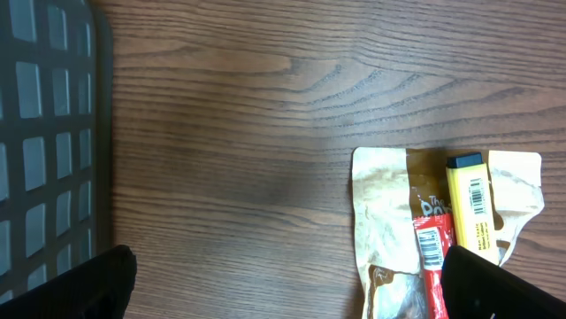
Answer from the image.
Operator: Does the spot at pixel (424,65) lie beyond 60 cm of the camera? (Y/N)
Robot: N
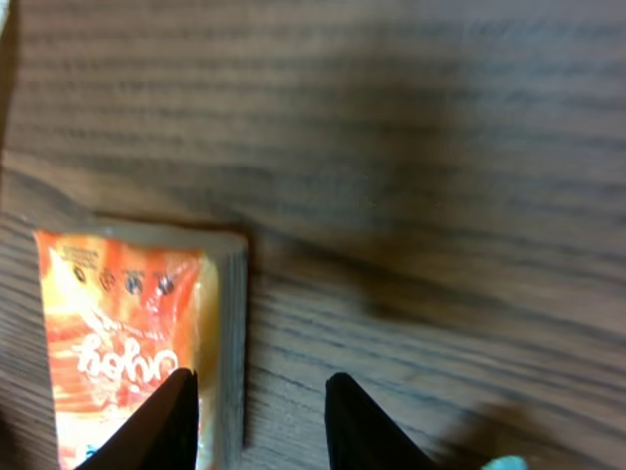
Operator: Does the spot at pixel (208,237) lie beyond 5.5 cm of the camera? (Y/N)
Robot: Y
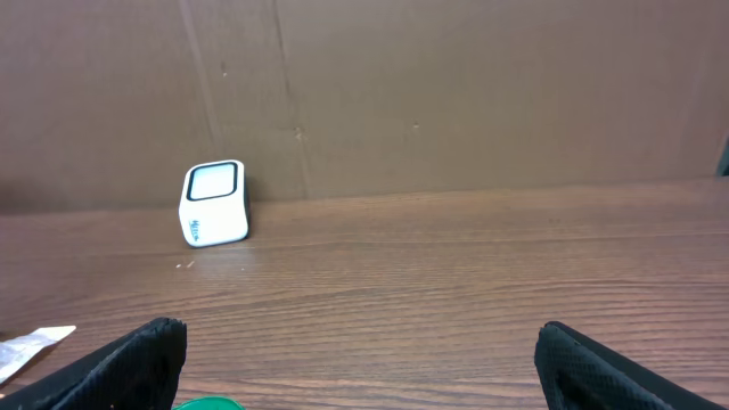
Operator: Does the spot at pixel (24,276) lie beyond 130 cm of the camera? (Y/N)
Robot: N
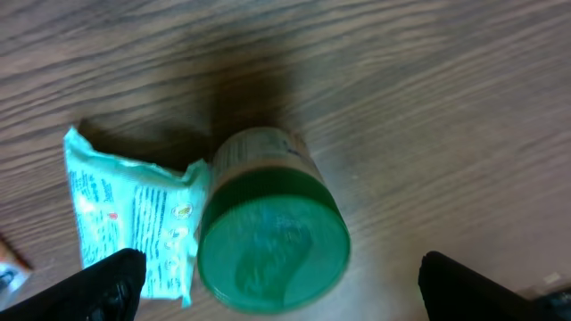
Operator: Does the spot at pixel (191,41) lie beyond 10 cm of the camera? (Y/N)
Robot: Y
